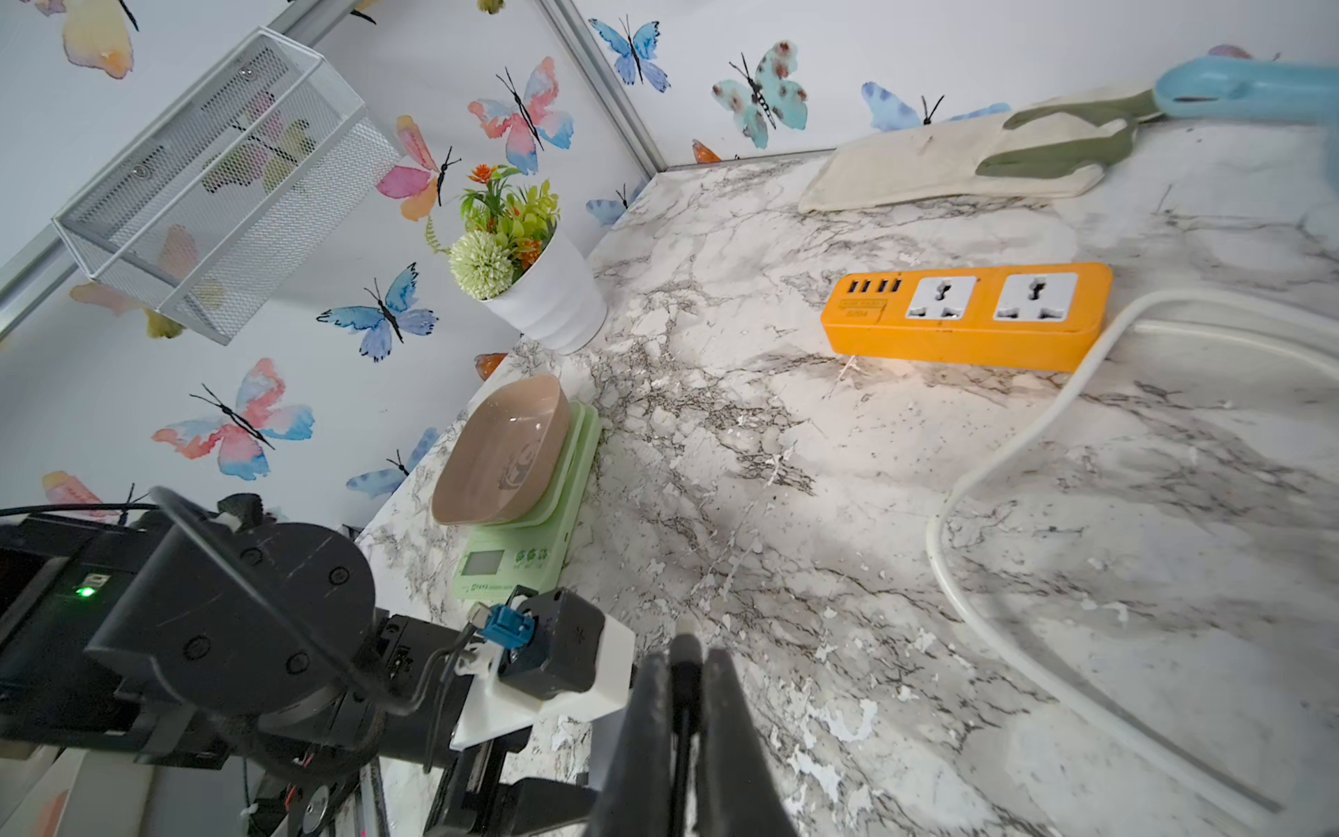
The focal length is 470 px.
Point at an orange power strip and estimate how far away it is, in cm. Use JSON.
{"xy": [964, 320], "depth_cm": 28.2}
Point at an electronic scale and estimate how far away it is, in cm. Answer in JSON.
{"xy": [525, 549], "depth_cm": 41.0}
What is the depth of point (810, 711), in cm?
24.6
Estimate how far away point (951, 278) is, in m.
0.30
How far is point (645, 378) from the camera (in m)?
0.48
